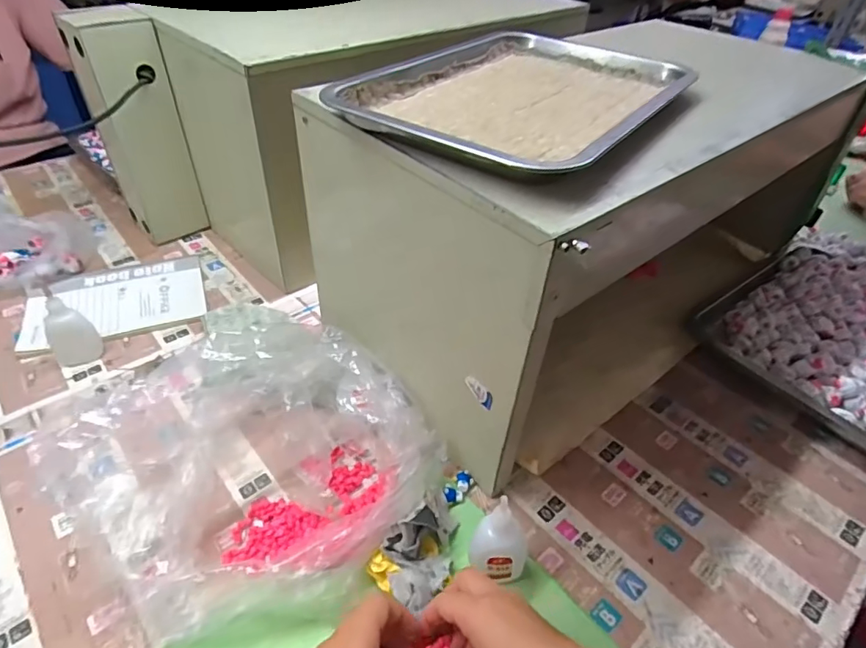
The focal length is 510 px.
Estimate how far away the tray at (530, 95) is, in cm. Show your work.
Edges: (320, 99), (694, 74)
Actual span ≈ 32.1 cm
Span in the image = √((694 - 320)² + (99 - 74)²) = 375 px
Depth = focal length · actual span / span in the image = 510 · 32.1 / 375 = 43.7 cm
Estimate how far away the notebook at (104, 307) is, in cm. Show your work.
Edges: (22, 322), (203, 285)
Actual span ≈ 23.0 cm
Span in the image = √((203 - 22)² + (322 - 285)²) = 185 px
Depth = focal length · actual span / span in the image = 510 · 23.0 / 185 = 63.4 cm
